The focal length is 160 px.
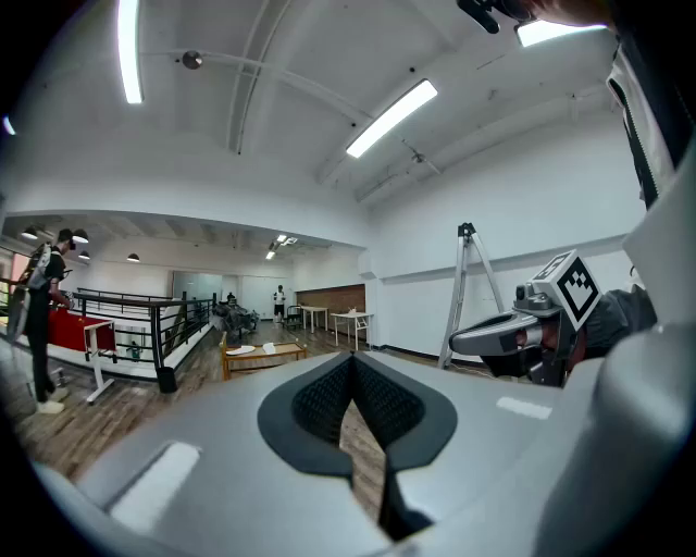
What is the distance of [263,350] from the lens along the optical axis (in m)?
1.222

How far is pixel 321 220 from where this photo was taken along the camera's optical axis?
283.2 centimetres

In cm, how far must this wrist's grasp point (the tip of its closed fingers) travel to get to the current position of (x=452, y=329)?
231.9

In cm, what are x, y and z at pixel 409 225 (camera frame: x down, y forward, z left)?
(-85.0, 278.8, -109.0)

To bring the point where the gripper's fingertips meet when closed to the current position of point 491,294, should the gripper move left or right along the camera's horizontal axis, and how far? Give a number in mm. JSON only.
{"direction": "right", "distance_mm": 1828}

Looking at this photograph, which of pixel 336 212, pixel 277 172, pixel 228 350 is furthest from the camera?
pixel 336 212

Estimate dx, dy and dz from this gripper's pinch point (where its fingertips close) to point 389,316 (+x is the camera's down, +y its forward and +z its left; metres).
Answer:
(0.830, 3.100, -0.824)

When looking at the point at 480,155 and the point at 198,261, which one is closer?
the point at 480,155

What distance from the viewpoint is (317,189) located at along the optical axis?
112.12 inches

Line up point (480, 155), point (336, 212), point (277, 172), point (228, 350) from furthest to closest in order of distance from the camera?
point (336, 212) > point (277, 172) > point (480, 155) > point (228, 350)

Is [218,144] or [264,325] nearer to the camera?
[218,144]

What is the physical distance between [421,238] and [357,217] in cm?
142.8

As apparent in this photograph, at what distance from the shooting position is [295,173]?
8.553 feet

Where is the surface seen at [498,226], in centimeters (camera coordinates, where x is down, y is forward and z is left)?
(-59.0, 162.2, -192.0)

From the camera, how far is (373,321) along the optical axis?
3.328m

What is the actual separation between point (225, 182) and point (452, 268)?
3686 millimetres

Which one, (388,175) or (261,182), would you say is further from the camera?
(388,175)

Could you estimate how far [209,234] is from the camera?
4.957 meters

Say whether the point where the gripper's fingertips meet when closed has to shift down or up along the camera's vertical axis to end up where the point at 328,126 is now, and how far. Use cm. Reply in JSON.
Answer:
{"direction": "up", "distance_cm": 215.9}

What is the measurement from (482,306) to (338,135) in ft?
10.443

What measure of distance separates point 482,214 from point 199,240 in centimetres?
846.4

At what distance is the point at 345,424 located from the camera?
1134 millimetres

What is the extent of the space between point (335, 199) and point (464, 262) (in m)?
2.522

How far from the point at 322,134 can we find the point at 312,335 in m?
4.707

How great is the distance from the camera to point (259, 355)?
1108mm

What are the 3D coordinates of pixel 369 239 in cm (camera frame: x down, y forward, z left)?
(-70.9, 345.6, -43.5)

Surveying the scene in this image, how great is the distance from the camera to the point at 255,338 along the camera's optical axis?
12.769ft
